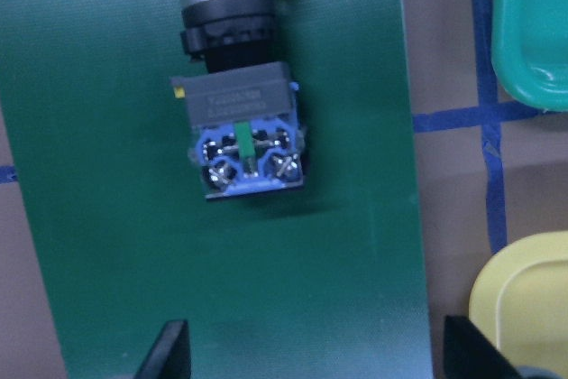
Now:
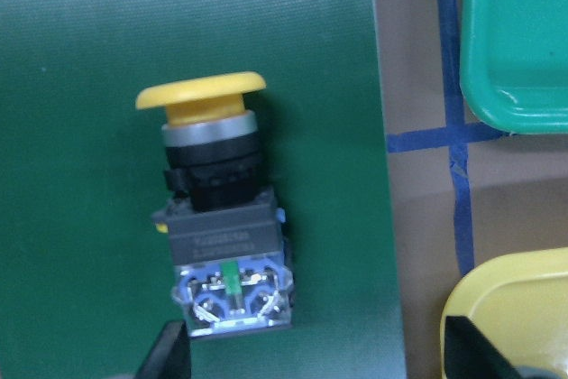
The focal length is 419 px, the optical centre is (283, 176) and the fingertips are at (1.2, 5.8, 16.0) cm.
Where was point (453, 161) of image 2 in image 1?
[486, 140]
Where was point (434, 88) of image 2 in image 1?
[466, 68]
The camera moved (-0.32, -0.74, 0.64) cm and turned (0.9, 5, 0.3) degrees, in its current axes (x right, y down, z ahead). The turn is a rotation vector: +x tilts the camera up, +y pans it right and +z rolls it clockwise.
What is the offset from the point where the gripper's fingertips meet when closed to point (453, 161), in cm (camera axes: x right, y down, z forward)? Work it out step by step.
Same point in image 1: (486, 140)
Lens distortion: small
With the camera's turn undone = (486, 140) rotated by (-0.9, -5, -0.3) degrees = (442, 147)
Shift in y = 147 - 161 = -14 px
Pixels from centre = 147 - 176 = -29 px
Depth = (focal length * move down - pixels from centre * move ahead) / shift = (419 * (-0.74) - (-29) * 0.64) / (-14) = (-310.06 - (-18.56)) / (-14) = -291.5 / (-14) = 20.8 cm
Right of the camera = (x - centre x) * depth / focal length = (453 - 283) * 20.8 / 419 = 8.4 cm
Down from the camera = (y - centre y) * depth / focal length = (161 - 176) * 20.8 / 419 = -0.7 cm
From the fingertips = (right, down, depth) - fingertips = (8.4, -0.7, 20.8) - (1.2, 5.8, 16.0) = (7.2, -6.5, 4.8) cm
If I closed now, would that point be between the fingertips? no
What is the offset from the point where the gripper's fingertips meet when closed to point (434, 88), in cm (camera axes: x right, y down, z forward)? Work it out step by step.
Same point in image 1: (466, 68)
Lens distortion: small
With the camera's turn undone = (466, 68) rotated by (-0.9, -5, -0.3) degrees = (423, 78)
Shift in x = 423 - 434 = -11 px
Pixels from centre = 423 - 283 = 140 px
Depth = (focal length * move right - pixels from centre * move ahead) / shift = (419 * (-0.32) - 140 * 0.64) / (-11) = (-134.08 - 89.6) / (-11) = -223.68 / (-11) = 20.3 cm
Right of the camera = (x - centre x) * depth / focal length = (434 - 283) * 20.3 / 419 = 7.3 cm
Down from the camera = (y - centre y) * depth / focal length = (88 - 176) * 20.3 / 419 = -4.3 cm
From the fingertips = (right, down, depth) - fingertips = (7.3, -4.3, 20.3) - (1.2, 5.8, 16.0) = (6.1, -10.1, 4.3) cm
If I closed now, would that point be between the fingertips? no
